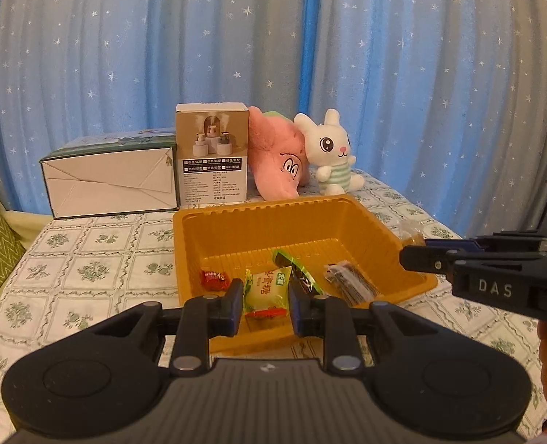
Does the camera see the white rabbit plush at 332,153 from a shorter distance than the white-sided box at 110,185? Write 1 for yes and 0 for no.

0

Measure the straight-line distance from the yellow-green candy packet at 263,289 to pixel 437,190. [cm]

90.6 centimeters

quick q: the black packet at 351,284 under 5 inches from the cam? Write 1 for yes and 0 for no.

0

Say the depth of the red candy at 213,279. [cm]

30.6 centimeters

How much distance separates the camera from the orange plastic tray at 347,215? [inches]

16.1 inches

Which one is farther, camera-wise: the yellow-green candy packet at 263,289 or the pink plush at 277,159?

the pink plush

